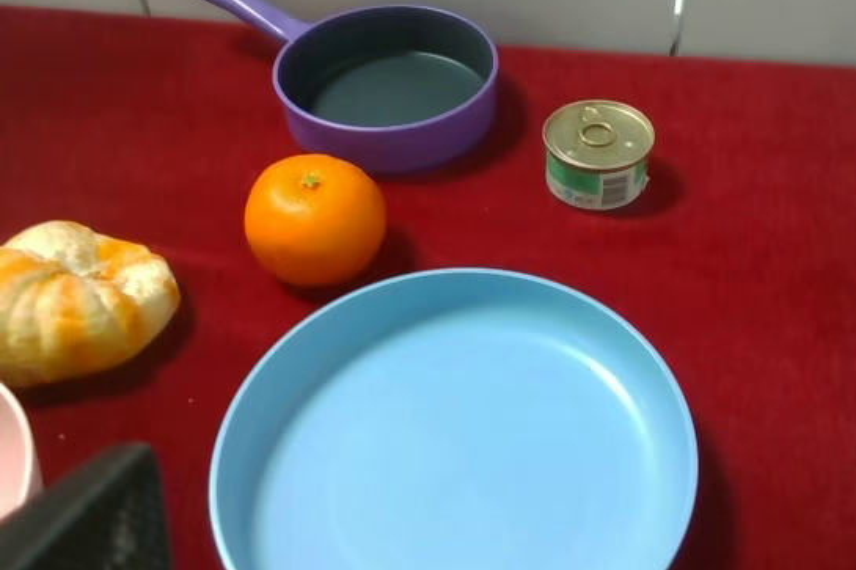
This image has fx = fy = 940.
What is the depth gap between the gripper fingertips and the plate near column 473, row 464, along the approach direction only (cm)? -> Estimated 24.5 cm.
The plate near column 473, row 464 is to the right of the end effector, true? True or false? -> False.
